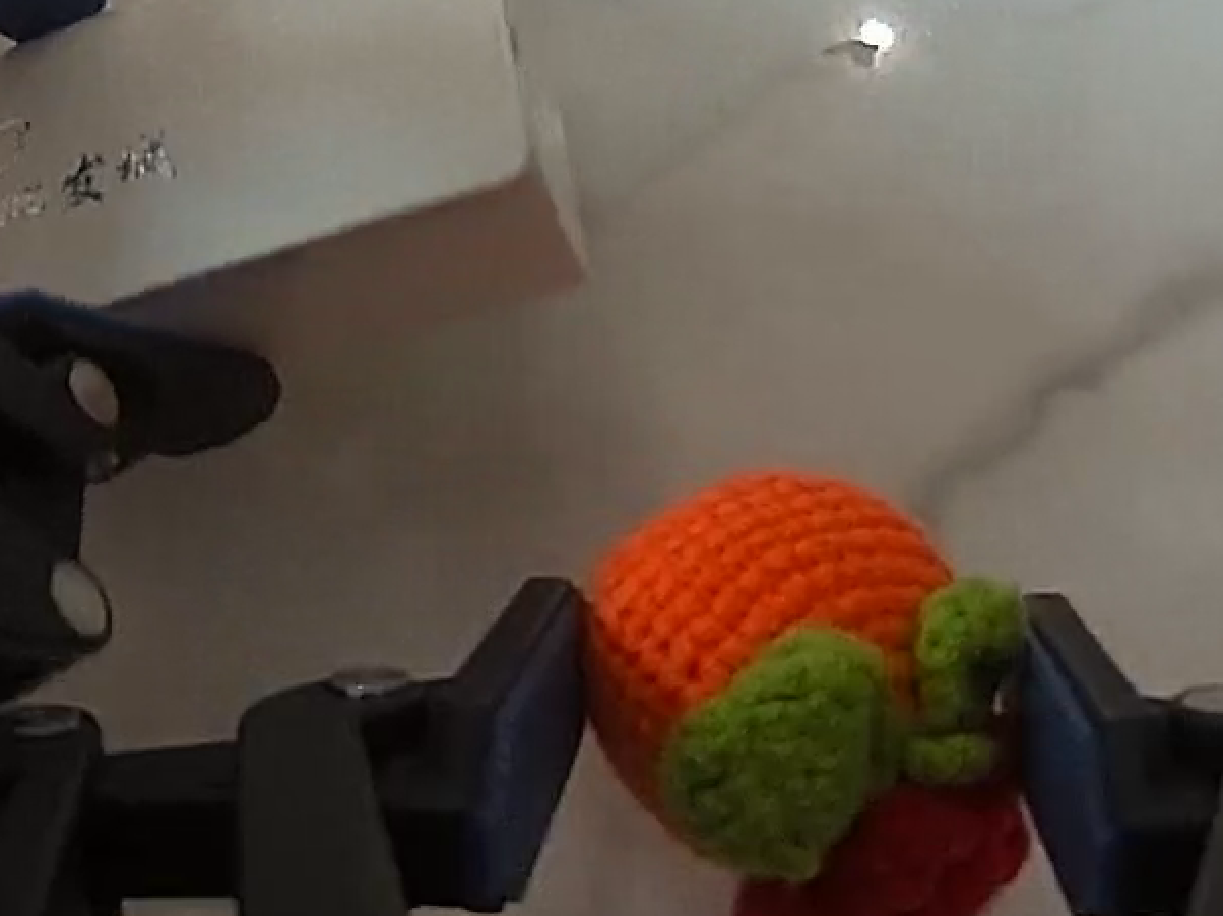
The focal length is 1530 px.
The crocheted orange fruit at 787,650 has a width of 3.3 centimetres.
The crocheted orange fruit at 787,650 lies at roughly 11.9 centimetres from the camera.
